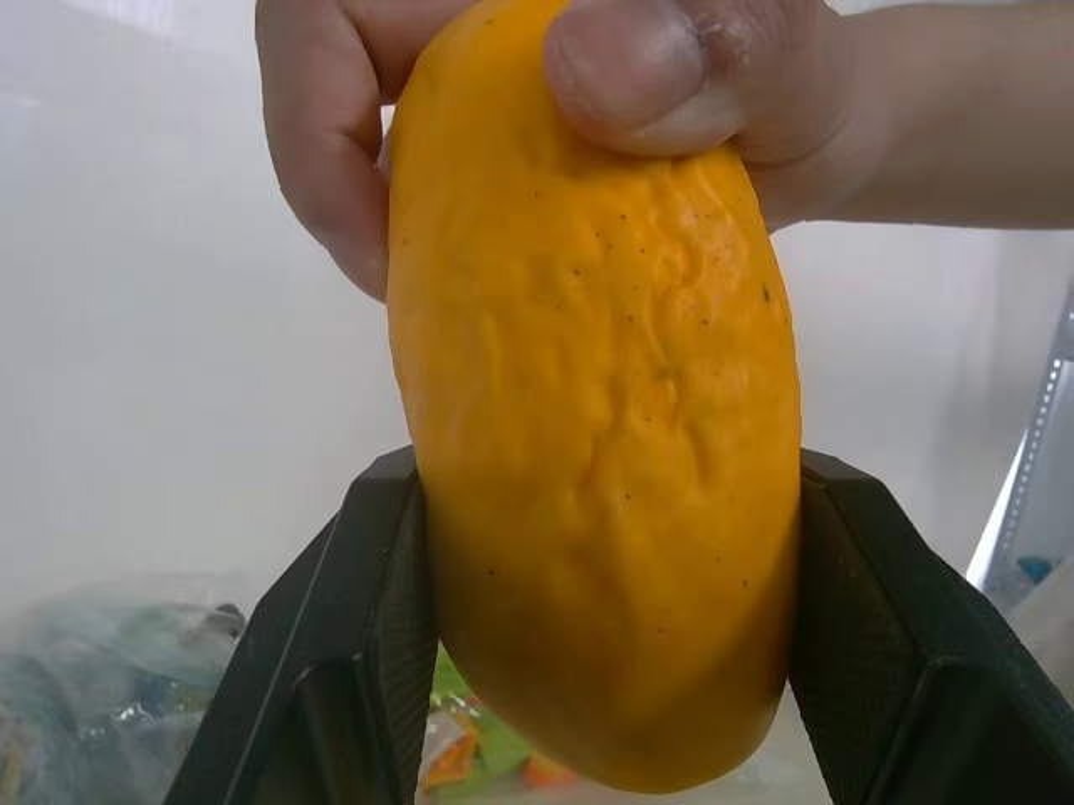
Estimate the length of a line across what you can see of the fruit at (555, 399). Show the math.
True span ≈ 4.6 cm
Opposite edges: (406, 417), (796, 370)
Apparent span = √((796 − 406)² + (417 − 370)²) = 393 px
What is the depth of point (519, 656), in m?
0.075
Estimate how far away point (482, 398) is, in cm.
7.1
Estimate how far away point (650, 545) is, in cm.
6.8
